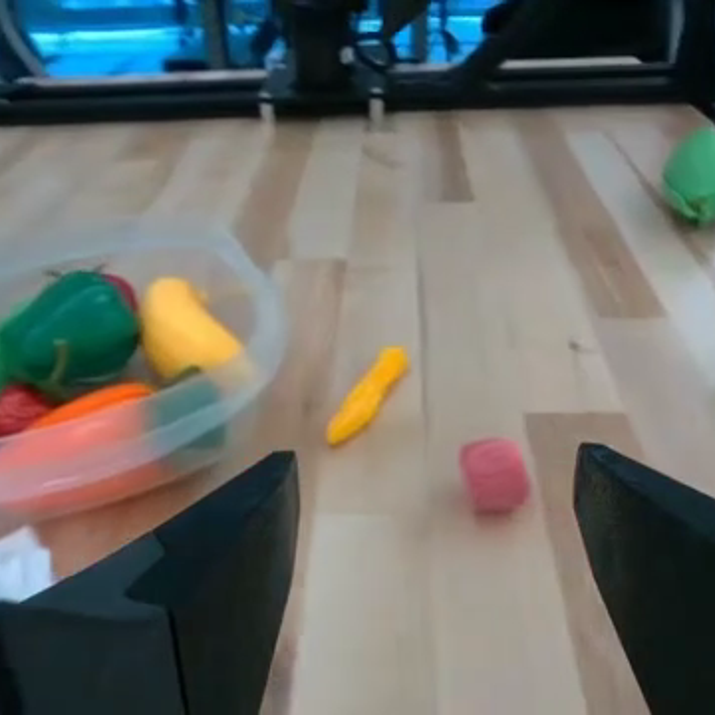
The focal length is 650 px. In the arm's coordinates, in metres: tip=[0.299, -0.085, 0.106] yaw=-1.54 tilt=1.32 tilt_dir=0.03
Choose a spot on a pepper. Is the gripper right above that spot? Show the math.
Pepper: pixel (70, 338)
Going straight down, the gripper lands: below the picture
Error right in the picture: about -0.139 m
Error up in the picture: about 0.153 m
Picture right, in the arm's axes = (cos(yaw), sin(yaw)) = (cos(-1.54), sin(-1.54)) = (0.031, -1.000)
Picture up, in the arm's axes = (-sin(yaw), cos(yaw)) = (1.000, 0.031)
Move = error right * picture right + error up * picture up = -0.139 * (0.031, -1.000) + 0.153 * (1.000, 0.031) = (0.149, 0.144) m
Goal = tip + move = (0.299, -0.085) + (0.149, 0.144) = (0.448, 0.059) m
Distance to move = sqrt(0.149^2 + 0.144^2) = 0.207 m
Lined up (within 0.02 m)? 0.207 >= 0.02, so no
